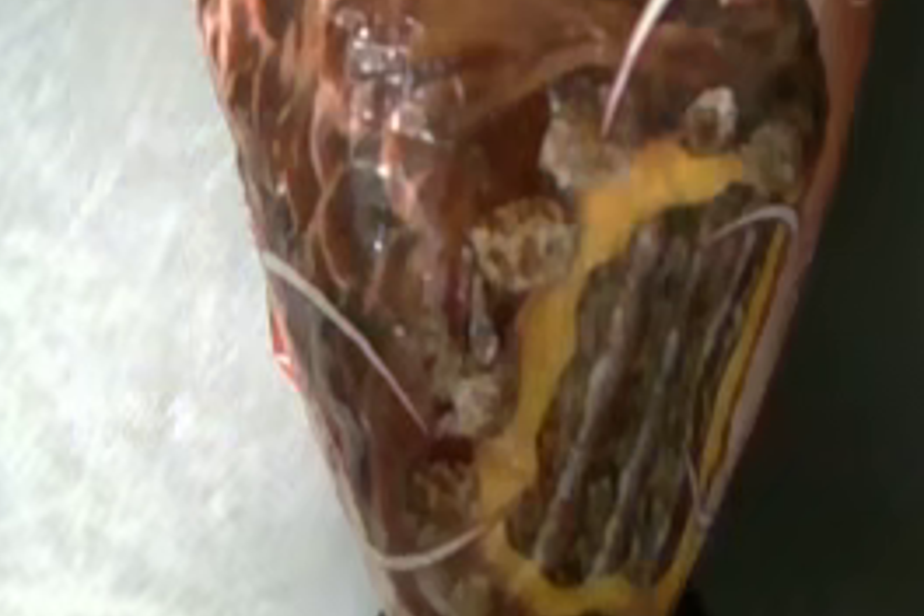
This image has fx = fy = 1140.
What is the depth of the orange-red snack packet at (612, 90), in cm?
7.2
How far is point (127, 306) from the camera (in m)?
0.09
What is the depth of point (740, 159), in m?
0.07
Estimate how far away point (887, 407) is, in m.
0.09
